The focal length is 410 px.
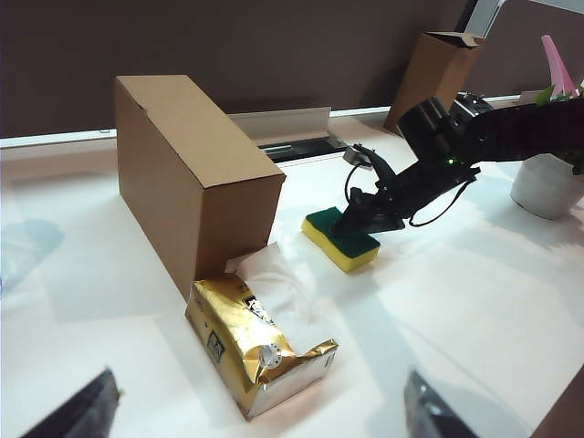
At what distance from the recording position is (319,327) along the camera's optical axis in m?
0.435

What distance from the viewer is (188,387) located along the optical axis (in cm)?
40.0

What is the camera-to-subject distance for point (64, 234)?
1.680ft

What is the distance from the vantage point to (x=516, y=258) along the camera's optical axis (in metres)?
0.739

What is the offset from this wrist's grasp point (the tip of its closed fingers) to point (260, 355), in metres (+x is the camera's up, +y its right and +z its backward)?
(-0.086, -0.027, -0.283)

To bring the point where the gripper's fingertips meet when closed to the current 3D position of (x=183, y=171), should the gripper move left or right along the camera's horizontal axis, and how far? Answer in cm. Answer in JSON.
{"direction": "left", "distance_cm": 10.1}

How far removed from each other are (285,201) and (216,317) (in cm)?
31.8

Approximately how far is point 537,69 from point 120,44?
1588mm

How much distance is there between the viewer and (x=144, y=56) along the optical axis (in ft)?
2.102

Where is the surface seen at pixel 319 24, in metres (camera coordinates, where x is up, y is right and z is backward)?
(0.380, 0.039, -0.807)

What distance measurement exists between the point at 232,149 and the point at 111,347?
0.758 feet

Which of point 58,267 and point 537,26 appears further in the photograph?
point 537,26

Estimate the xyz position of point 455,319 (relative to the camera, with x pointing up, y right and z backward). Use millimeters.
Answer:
(-137, 214, -572)

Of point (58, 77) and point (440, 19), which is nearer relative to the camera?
point (58, 77)

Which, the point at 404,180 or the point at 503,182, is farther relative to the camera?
the point at 503,182

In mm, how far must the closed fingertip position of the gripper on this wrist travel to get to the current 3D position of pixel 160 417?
330

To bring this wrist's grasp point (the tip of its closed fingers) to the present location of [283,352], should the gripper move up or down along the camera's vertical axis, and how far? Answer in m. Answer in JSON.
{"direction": "down", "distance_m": 0.084}

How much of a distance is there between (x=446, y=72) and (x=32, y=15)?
0.793 m

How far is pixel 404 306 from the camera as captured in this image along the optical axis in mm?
568

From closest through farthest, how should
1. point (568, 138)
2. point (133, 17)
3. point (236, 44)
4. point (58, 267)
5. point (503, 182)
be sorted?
1. point (568, 138)
2. point (58, 267)
3. point (133, 17)
4. point (236, 44)
5. point (503, 182)

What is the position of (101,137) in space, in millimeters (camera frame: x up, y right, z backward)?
(138, -329, -691)

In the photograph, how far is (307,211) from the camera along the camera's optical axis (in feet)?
2.250

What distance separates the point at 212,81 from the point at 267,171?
0.405 meters

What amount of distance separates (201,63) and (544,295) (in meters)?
0.684

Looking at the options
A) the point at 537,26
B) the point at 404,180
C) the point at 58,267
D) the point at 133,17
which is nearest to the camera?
the point at 58,267

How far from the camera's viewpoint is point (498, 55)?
53.76 inches

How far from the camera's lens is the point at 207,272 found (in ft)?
1.461
